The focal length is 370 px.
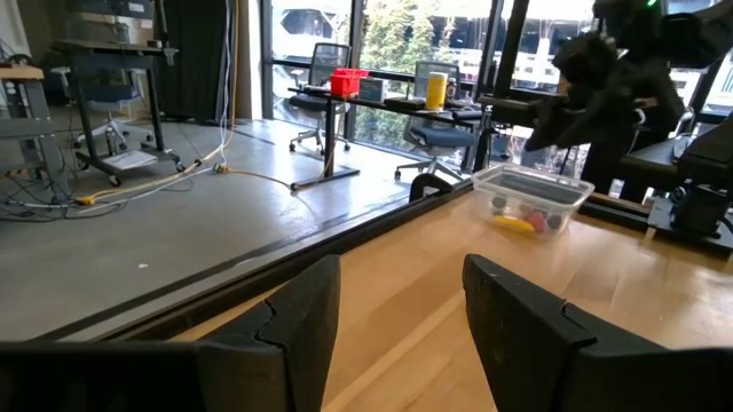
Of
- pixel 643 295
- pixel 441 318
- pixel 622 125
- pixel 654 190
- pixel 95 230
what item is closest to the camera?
pixel 441 318

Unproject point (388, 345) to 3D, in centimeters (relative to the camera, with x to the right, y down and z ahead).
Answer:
(1.7, 12.4, 34.1)

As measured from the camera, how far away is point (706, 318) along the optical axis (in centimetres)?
42.3

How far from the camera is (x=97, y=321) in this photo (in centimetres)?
147.4

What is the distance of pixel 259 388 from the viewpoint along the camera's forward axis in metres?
0.05

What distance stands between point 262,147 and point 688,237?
3906 mm

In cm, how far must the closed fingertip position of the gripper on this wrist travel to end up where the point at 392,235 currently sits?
43.5

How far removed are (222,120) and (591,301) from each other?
189.57 inches

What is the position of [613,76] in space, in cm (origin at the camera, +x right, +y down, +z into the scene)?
(28.4, -15.7, 42.8)

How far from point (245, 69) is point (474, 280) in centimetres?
515.2

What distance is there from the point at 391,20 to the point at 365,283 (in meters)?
3.74

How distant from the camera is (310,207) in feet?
8.94

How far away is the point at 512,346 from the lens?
3.00 inches

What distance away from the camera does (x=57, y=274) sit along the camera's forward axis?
1.71m

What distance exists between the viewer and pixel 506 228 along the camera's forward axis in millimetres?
602

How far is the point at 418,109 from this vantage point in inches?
87.68

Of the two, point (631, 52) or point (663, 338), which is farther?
point (631, 52)

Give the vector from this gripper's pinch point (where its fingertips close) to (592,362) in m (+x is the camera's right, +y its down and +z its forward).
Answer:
(0.022, 0.003, -0.056)

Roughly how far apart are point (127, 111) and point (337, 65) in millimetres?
2180

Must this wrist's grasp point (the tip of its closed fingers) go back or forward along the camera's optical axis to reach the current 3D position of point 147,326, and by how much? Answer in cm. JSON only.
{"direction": "forward", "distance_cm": 19.8}

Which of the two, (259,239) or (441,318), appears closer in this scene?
(441,318)

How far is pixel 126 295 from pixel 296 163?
2.21m

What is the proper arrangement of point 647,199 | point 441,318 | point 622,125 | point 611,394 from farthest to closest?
1. point 647,199
2. point 622,125
3. point 441,318
4. point 611,394

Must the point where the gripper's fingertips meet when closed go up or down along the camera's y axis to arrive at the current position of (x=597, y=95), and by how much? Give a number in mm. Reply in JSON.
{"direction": "up", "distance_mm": 153}

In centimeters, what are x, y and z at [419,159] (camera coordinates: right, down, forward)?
(53.2, -54.0, 397.3)

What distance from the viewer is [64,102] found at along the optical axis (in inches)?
125.41
